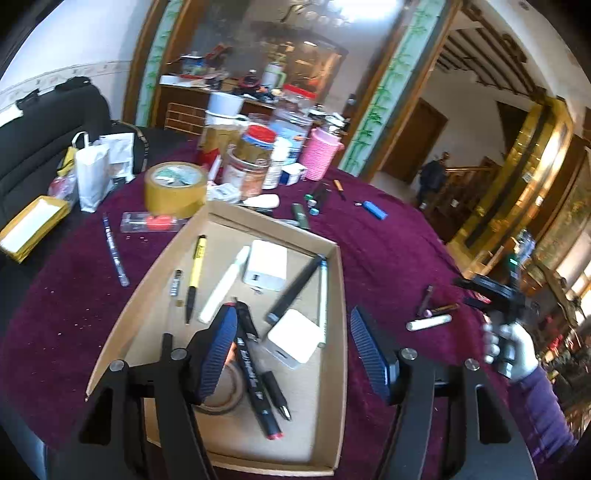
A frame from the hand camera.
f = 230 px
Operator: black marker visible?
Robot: Yep
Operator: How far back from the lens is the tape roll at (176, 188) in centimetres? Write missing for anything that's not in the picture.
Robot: ~28.8 cm
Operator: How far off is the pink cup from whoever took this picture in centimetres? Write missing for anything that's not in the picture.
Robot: ~57.6 cm
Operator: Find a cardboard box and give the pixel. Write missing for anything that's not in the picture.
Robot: (342, 295)
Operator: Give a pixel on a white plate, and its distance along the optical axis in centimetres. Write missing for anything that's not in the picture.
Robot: missing
